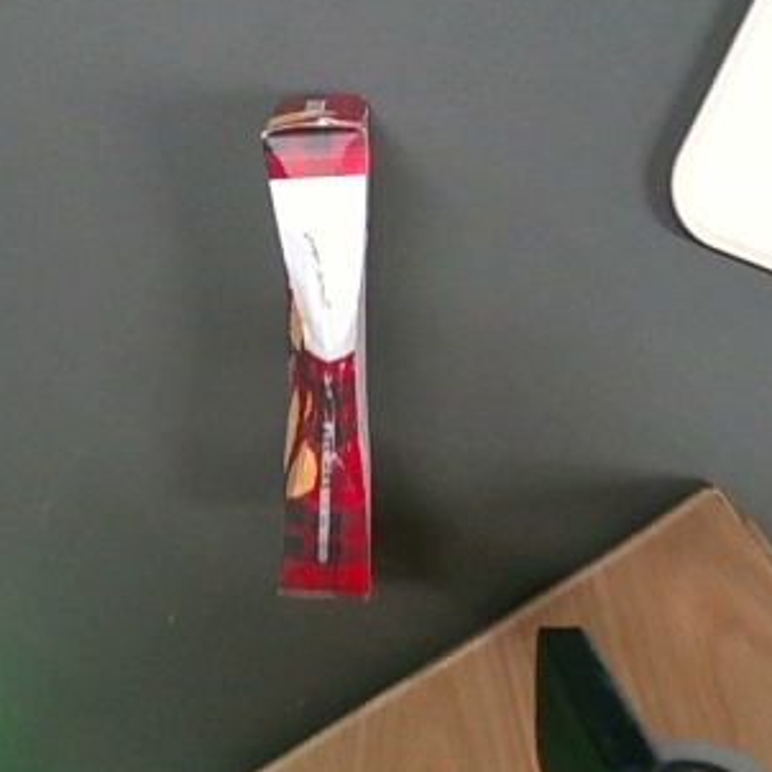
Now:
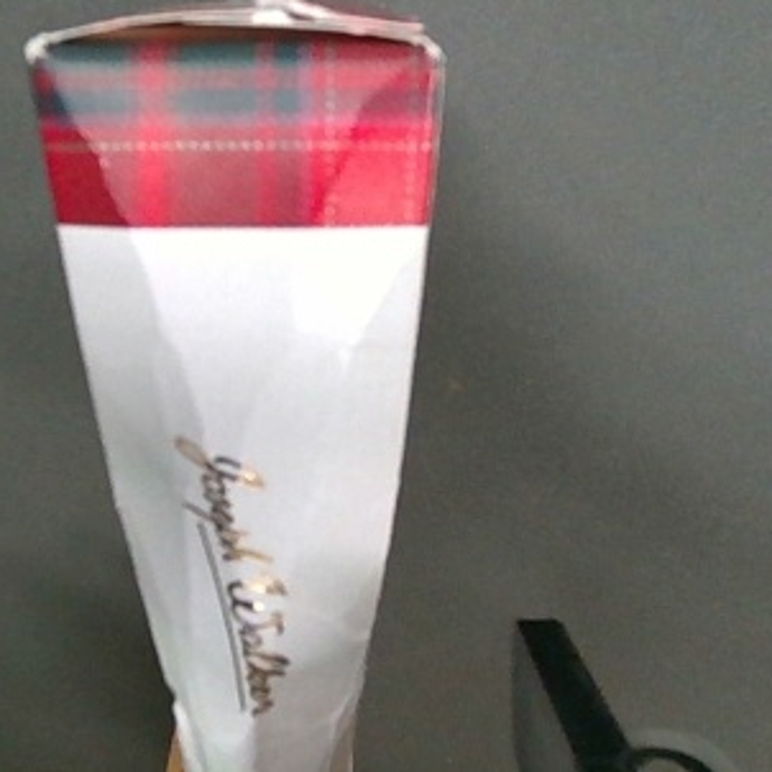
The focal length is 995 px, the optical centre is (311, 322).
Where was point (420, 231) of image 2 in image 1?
[364, 175]
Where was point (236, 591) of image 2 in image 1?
[320, 273]
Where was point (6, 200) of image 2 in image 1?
[214, 182]
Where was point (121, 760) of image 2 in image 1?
[264, 438]
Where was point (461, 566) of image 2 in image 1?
[412, 333]
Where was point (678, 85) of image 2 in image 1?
[483, 122]
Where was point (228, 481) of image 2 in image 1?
[317, 243]
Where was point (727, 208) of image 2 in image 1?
[509, 170]
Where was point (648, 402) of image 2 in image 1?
[486, 254]
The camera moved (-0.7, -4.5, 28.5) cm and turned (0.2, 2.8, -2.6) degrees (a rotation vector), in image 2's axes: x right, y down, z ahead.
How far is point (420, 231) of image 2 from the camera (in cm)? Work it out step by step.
Match in image 1: (364, 175)
Lens distortion: small
With the camera's turn undone = (364, 175) rotated by (-0.2, -2.8, 2.6) degrees = (322, 180)
Shift in x = 322 − 420 = -98 px
Pixels from centre = 322 − 311 = 11 px
Depth = (focal length × move right − pixels from centre × move ahead) ÷ shift = (995 × (-0.7) − 11 × 28.5) ÷ (-98) = (-696.5 − 313.5) ÷ (-98) = -1010 ÷ (-98) = 10.3 cm
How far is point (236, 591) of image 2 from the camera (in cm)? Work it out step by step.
Match in image 1: (320, 273)
Lens distortion: small
With the camera's turn undone = (320, 273) rotated by (-0.2, -2.8, 2.6) degrees = (274, 276)
Shift in y = 276 − 591 = -315 px
Pixels from centre = 276 − 322 = -46 px
Depth = (focal length × move down − pixels from centre × move ahead) ÷ shift = (995 × (-4.5) − (-46) × 28.5) ÷ (-315) = (-4477.5 − (-1311)) ÷ (-315) = -3166.5 ÷ (-315) = 10.1 cm
